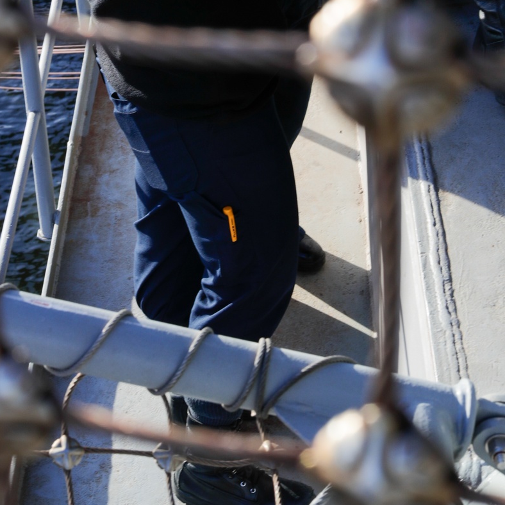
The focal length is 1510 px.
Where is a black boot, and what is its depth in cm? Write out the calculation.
Position in the image: (239, 493)
Opposite edges: (173, 482), (308, 504)
Size in pixels = sqrt((308 - 173)**2 + (504 - 482)**2) = 137 px
Actual size ~ 24.3 cm
Depth = focal length * actual size / size in pixels = 1510 * 24.3 / 137 = 267.8 cm
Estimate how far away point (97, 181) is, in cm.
352.9
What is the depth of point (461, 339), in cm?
239.3
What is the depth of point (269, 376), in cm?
193.0
